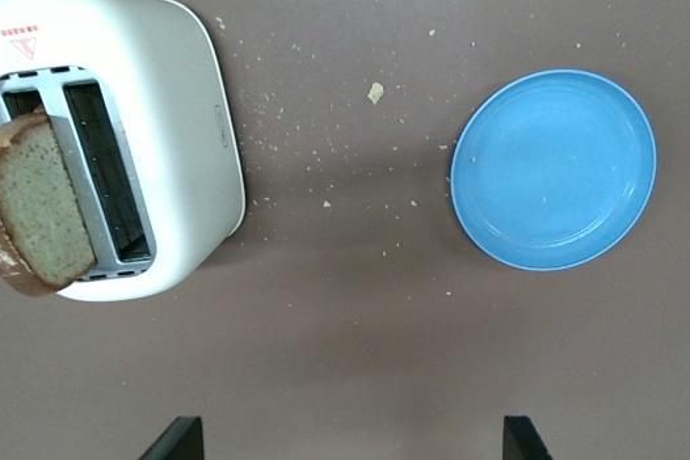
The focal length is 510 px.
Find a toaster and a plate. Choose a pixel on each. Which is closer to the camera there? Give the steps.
Toaster: pixel (118, 64), depth: about 32.7 cm
Plate: pixel (554, 171), depth: about 50.6 cm
Comparison: 32.7 < 50.6
Answer: toaster
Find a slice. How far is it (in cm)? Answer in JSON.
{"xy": [20, 199], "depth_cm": 30.3}
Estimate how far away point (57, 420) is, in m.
0.618
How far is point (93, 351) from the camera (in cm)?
58.5
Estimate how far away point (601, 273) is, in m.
0.550
